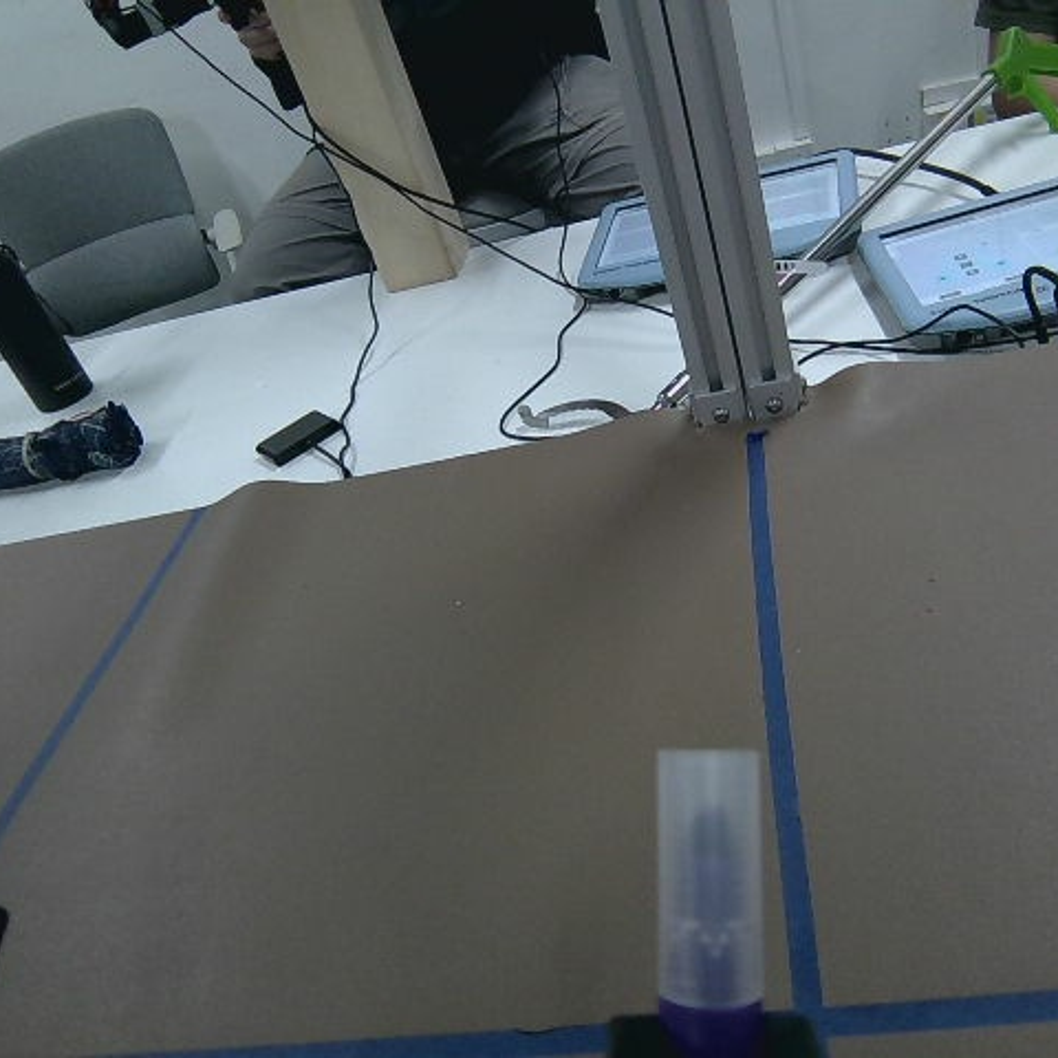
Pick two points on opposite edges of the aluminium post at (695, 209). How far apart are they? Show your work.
Real size ≈ 6.1 cm
Edges: (650, 219), (760, 197)
Apparent size = √((760 − 650)² + (219 − 197)²) = 112 px
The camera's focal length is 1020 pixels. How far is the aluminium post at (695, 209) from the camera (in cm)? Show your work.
Depth = focal length × real size ÷ apparent size = 1020 × 6.1 ÷ 112 = 55.6 cm
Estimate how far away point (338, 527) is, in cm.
66.2
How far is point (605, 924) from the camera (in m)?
0.385
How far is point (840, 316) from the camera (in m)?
0.925
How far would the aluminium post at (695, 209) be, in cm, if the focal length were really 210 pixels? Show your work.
Depth = focal length × real size ÷ apparent size = 210 × 6.1 ÷ 112 = 11.4 cm
